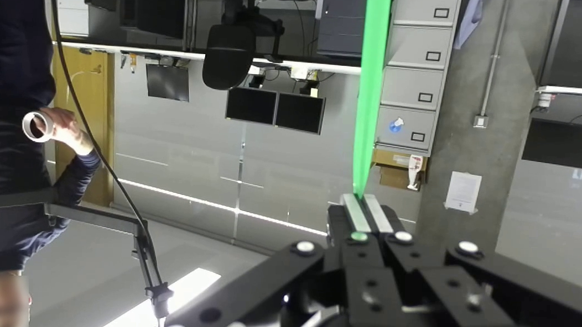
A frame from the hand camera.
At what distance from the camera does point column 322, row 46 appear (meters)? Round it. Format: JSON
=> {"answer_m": 3.0}
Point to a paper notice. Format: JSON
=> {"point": [462, 191]}
